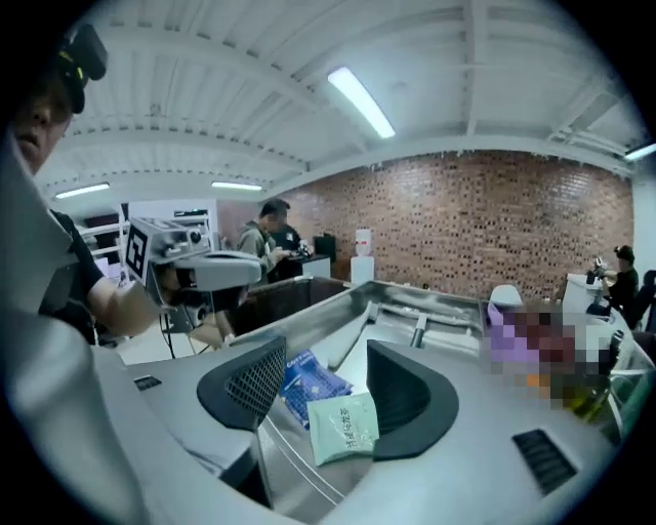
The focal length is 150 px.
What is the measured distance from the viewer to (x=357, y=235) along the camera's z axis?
11.436 ft

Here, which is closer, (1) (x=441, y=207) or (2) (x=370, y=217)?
(1) (x=441, y=207)

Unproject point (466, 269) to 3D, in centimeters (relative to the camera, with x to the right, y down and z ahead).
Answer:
(288.2, 7.2, 243.1)

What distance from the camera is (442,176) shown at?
238.7cm

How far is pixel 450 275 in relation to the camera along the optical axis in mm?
2653

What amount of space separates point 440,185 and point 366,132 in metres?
1.945

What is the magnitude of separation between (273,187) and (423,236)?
563.2 centimetres

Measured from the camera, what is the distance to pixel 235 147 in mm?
2789

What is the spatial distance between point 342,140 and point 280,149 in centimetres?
161.0

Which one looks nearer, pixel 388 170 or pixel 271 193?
pixel 388 170

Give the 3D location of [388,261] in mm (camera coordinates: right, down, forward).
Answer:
(1562, -83, 3462)

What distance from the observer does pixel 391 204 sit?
10.473 feet

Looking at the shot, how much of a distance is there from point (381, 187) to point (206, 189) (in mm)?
6128

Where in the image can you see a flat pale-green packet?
(343, 429)

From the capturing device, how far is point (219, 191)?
17.044 feet

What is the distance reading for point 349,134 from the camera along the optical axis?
2605 millimetres

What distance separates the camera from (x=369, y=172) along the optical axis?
333.9 centimetres

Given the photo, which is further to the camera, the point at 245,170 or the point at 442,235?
the point at 245,170
